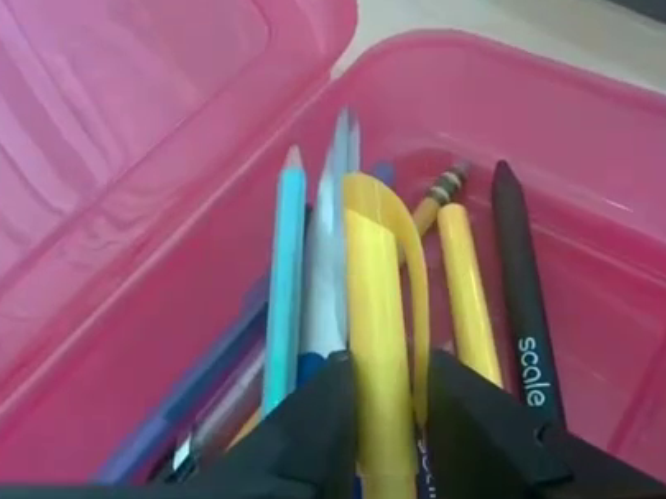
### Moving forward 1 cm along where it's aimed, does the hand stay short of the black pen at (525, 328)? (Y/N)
Y.

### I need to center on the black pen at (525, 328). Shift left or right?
Right.

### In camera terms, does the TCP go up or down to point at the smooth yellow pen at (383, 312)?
Up.

